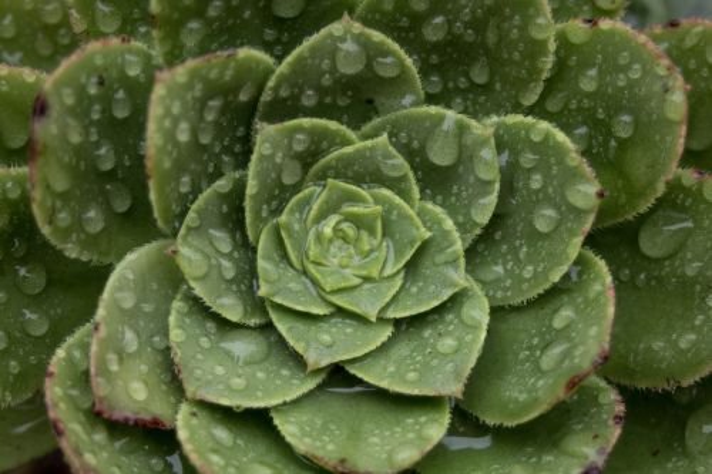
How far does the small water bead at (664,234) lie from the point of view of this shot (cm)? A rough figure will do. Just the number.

18

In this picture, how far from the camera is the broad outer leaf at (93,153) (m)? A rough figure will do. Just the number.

0.17

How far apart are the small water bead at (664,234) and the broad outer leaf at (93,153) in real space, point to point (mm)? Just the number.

73

